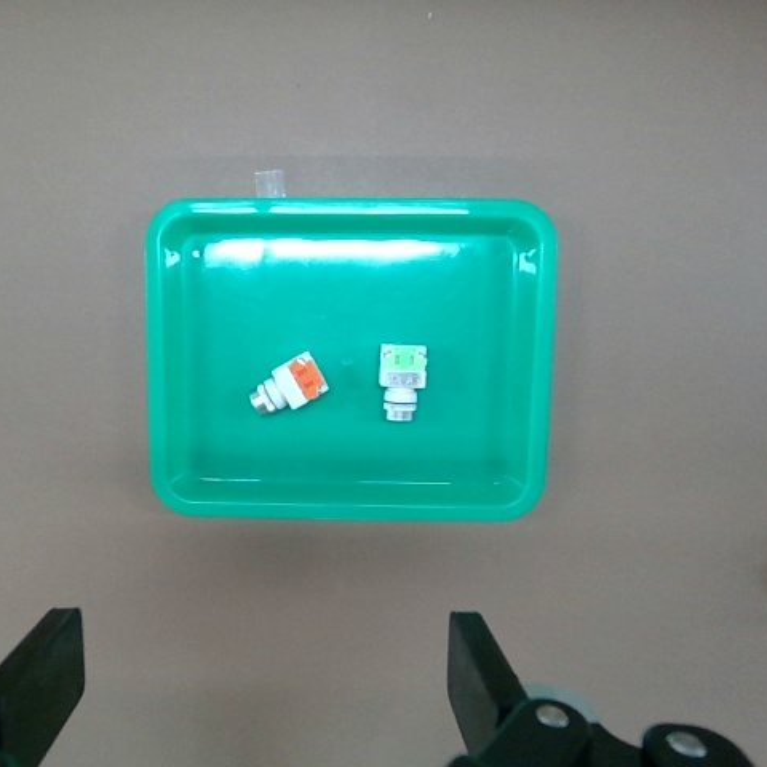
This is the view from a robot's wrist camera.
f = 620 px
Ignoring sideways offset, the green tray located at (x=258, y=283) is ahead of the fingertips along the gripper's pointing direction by 38 cm.
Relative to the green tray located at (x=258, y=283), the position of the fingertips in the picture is lower.
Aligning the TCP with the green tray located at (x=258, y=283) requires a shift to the left.
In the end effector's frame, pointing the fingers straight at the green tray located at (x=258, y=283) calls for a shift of 3 cm to the left and 12 cm up.
